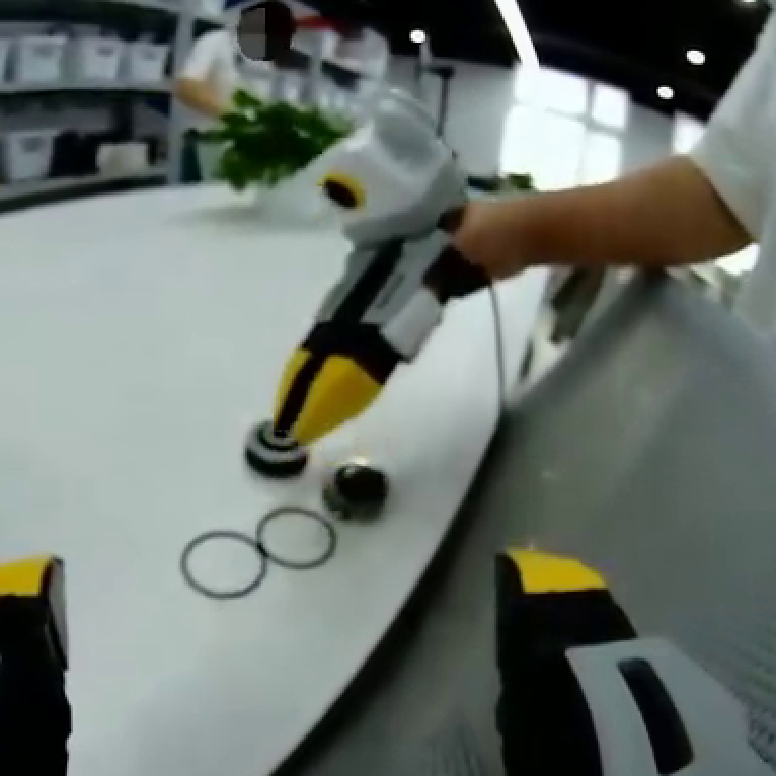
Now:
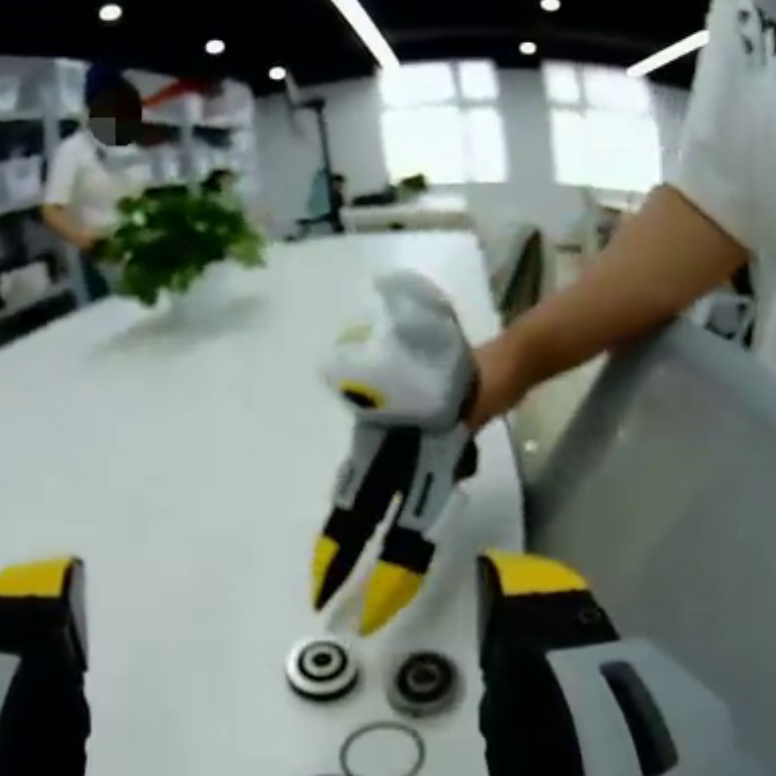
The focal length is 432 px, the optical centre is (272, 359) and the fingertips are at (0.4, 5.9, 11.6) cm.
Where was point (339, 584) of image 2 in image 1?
[303, 388]
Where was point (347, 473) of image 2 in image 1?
[335, 292]
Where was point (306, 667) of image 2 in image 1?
[263, 433]
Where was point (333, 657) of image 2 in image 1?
[288, 436]
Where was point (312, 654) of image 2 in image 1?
[271, 426]
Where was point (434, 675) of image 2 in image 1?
[372, 489]
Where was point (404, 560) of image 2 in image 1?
[359, 355]
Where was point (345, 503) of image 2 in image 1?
[326, 317]
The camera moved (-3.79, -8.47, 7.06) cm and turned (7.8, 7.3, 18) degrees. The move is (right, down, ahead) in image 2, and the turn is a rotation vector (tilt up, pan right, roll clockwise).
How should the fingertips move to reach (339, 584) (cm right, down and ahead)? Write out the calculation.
Match in image 1: (303, 388)
Lens distortion: too large to triangulate
Estimated depth ≈ 24.6 cm
Right of the camera ≈ 4.2 cm
Down from the camera ≈ 14.3 cm
From the fingertips = (right, down, depth) - fingertips = (4.2, 14.3, 24.6) - (0.4, 5.9, 11.6) = (3.8, 8.4, 13.0) cm
Would the fingertips close on that exact spot? no
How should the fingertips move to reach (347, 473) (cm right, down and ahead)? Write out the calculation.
Match in image 1: (335, 292)
Lens distortion: small
Without the rotation = (335, 292) rotated by (-7.8, -7.3, -18) degrees = (266, 343)
Shift in y = 343 - 473 = -130 px
Pixels from centre = 343 - 359 = -16 px
Depth = (focal length × move down - pixels from centre × move ahead) / shift = (432 × (-8.47) - (-16) × 7.06) / (-130) = (-3659.04 - (-112.96)) / (-130) = -3546.08 / (-130) = 27.3 cm
Right of the camera ≈ 4.9 cm
Down from the camera ≈ 7.4 cm
From the fingertips = (right, down, depth) - fingertips = (4.9, 7.4, 27.3) - (0.4, 5.9, 11.6) = (4.5, 1.5, 15.7) cm
Would the fingertips close on that exact spot? no
